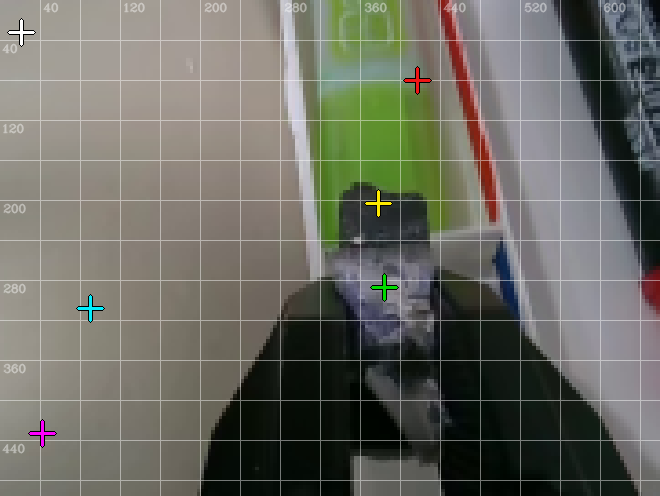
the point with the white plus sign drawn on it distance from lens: 16 centimetres
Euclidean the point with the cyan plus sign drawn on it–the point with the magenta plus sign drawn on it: 3 centimetres
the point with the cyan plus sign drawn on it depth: 13 centimetres
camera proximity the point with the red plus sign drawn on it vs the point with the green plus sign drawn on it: the point with the green plus sign drawn on it
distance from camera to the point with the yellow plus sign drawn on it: 9 centimetres
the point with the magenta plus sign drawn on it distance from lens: 12 centimetres
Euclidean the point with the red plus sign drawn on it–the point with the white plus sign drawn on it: 11 centimetres
